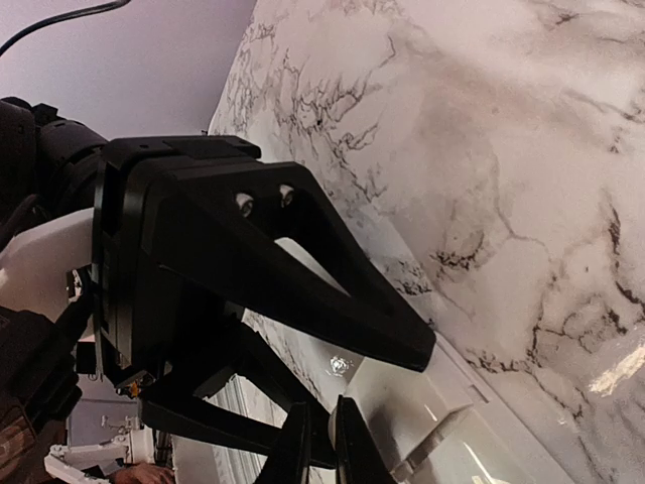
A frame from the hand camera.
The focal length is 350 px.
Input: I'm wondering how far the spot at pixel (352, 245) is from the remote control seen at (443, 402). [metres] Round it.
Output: 0.05
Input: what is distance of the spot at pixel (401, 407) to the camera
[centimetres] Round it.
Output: 8
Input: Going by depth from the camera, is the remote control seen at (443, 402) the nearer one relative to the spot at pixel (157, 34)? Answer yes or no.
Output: Yes.
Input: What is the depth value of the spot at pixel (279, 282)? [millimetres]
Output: 78
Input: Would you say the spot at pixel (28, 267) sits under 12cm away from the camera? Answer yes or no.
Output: Yes.
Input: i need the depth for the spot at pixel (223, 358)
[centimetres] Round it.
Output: 14
